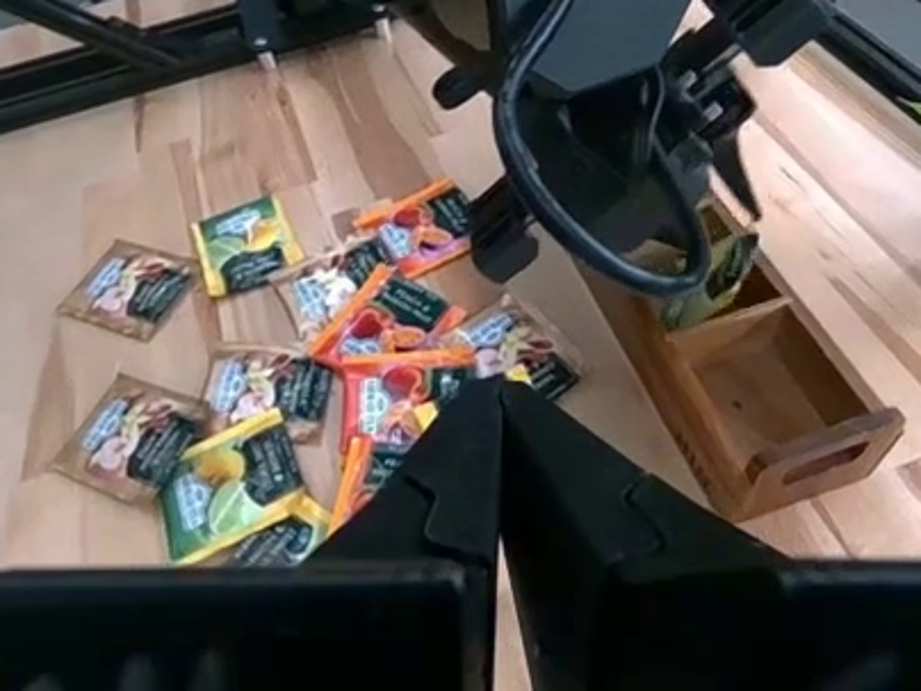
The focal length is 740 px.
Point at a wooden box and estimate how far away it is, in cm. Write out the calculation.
Location: (778, 409)
Edges: (661, 417), (806, 331)
Apparent size = √((806 - 661)² + (417 - 331)²) = 169 px
Real size ≈ 8.4 cm
Depth = focal length · real size / apparent size = 740 · 8.4 / 169 = 36.8 cm
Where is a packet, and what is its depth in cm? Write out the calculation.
Location: (231, 489)
Edges: (162, 520), (295, 454)
Apparent size = √((295 - 162)² + (520 - 454)²) = 148 px
Real size ≈ 7.6 cm
Depth = focal length · real size / apparent size = 740 · 7.6 / 148 = 38.0 cm
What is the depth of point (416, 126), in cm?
57.2
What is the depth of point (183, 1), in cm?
73.7
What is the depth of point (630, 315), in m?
0.40
